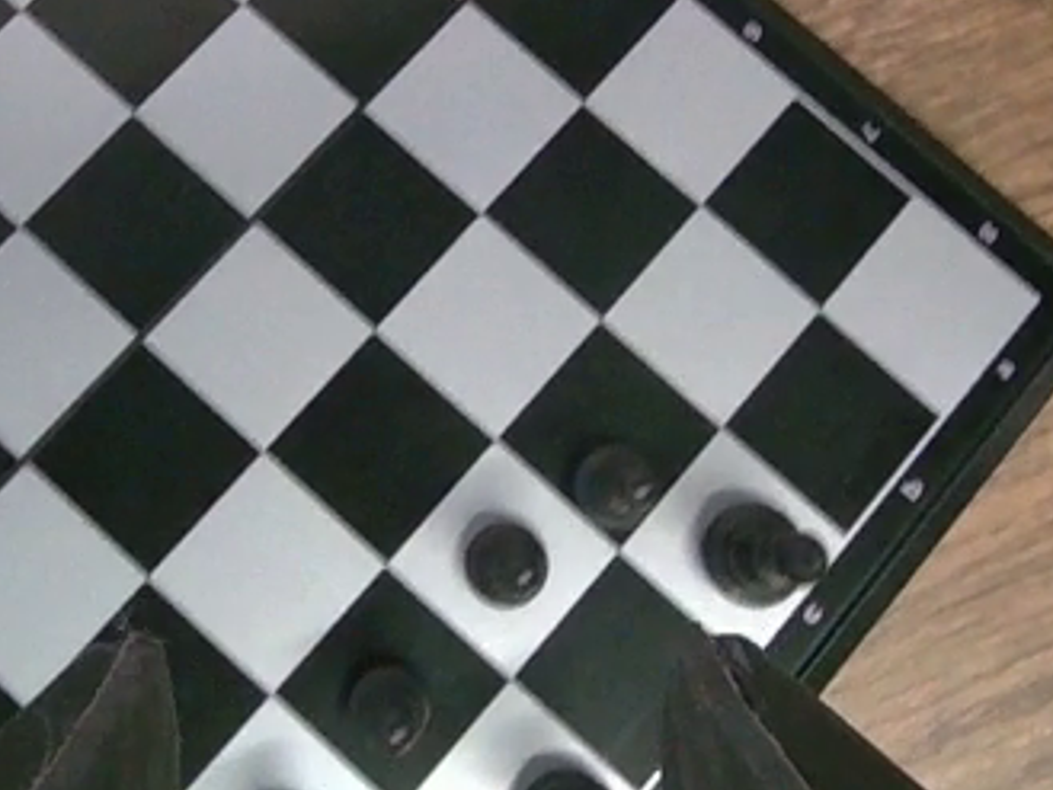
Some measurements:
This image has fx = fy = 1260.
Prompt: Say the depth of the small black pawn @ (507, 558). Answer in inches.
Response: about 9.1 in

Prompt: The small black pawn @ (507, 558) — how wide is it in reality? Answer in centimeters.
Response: about 1.5 cm

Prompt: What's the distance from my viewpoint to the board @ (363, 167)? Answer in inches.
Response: about 9.9 in

